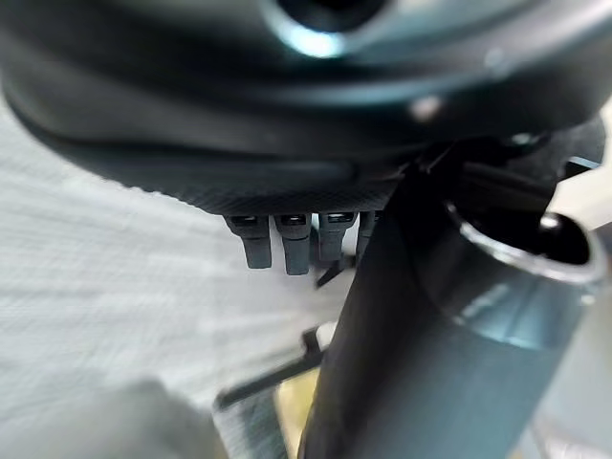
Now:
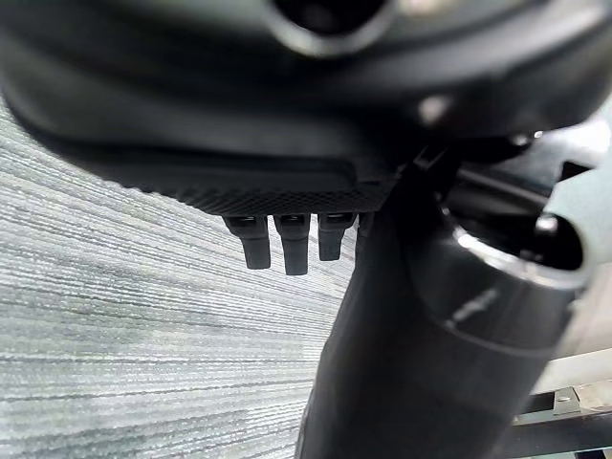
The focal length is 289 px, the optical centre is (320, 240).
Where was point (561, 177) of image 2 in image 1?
on the gripper
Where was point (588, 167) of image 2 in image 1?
on the gripper
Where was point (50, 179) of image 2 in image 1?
out of view
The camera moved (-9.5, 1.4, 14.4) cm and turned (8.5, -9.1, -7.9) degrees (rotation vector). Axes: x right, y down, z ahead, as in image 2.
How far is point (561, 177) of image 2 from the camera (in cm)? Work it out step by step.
Match in image 1: it moves with the camera, so can't triangulate
Depth by eye ≈ 6.1 cm
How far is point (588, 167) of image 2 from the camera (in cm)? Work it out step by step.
Match in image 1: it moves with the camera, so can't triangulate
Depth by eye ≈ 5.8 cm
